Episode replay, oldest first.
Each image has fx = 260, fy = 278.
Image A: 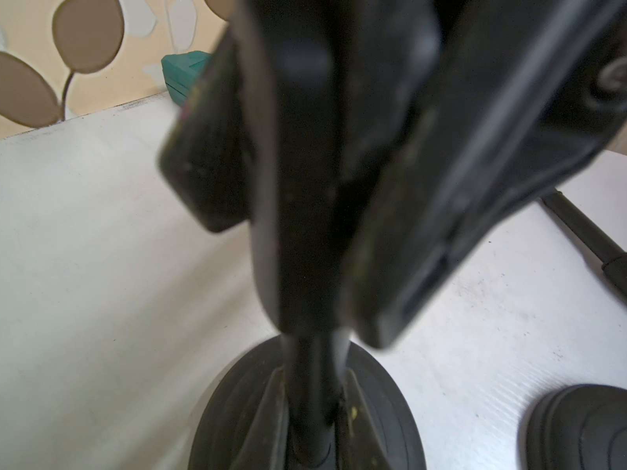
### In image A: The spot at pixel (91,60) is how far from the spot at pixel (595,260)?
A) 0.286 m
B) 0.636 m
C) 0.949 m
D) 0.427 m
B

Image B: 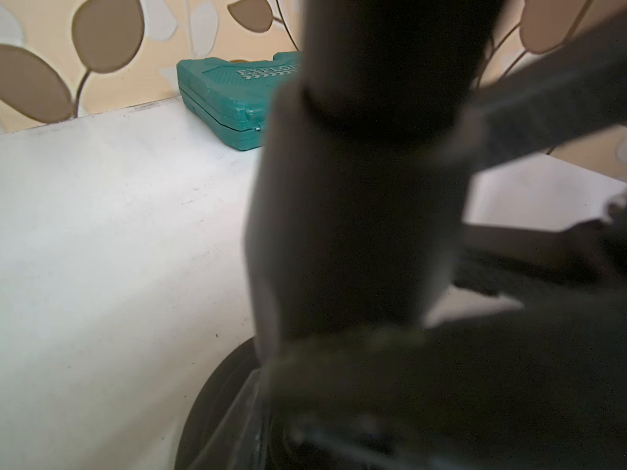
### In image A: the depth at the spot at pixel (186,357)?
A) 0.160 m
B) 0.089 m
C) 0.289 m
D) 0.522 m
A

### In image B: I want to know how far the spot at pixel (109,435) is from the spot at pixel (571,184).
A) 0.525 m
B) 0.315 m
A

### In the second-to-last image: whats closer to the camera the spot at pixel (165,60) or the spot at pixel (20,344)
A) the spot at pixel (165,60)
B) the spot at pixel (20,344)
B

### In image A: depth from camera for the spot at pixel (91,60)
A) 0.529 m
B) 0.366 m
B

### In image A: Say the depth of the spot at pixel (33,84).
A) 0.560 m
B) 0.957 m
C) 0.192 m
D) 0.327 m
D

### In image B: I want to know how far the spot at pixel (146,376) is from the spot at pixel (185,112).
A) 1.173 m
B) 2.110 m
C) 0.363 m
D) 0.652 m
C

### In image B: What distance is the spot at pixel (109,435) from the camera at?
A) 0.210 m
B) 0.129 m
B

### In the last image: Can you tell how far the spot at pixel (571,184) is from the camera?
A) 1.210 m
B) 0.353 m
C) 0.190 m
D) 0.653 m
B

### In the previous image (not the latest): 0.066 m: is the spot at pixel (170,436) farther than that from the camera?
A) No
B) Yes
B

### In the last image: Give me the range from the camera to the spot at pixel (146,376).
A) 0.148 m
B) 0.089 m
A

